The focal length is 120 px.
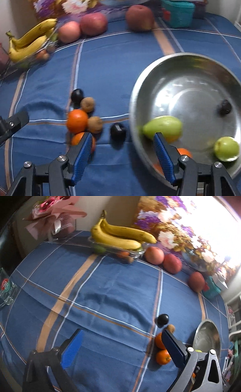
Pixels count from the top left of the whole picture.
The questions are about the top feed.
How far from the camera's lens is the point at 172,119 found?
5.95 inches

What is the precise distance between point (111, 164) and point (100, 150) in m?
0.028

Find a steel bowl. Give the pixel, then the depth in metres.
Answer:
(192, 61), 0.199 metres

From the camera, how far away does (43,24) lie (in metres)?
0.249

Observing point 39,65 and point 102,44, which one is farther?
point 39,65

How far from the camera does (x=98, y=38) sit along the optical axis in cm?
30.2

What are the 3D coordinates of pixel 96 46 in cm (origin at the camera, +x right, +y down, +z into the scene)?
(-6.0, -13.3, 28.8)

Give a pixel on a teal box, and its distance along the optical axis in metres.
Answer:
[177, 14], 0.245 metres

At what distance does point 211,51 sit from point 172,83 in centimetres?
16.4

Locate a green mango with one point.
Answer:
(162, 127)

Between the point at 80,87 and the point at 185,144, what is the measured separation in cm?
22.0

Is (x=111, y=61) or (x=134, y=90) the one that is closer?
(x=134, y=90)

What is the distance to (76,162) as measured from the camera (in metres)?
0.071

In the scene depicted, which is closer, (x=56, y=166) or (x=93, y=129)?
(x=56, y=166)

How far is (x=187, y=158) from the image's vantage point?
0.069m

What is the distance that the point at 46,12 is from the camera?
27.7 cm

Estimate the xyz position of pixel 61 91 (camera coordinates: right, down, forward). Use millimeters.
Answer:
(-126, -15, 243)

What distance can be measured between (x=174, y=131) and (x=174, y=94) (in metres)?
0.080

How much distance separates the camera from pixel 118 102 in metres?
0.209

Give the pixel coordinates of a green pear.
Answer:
(226, 148)

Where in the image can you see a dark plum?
[224, 106]

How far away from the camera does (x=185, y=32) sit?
10.64 inches
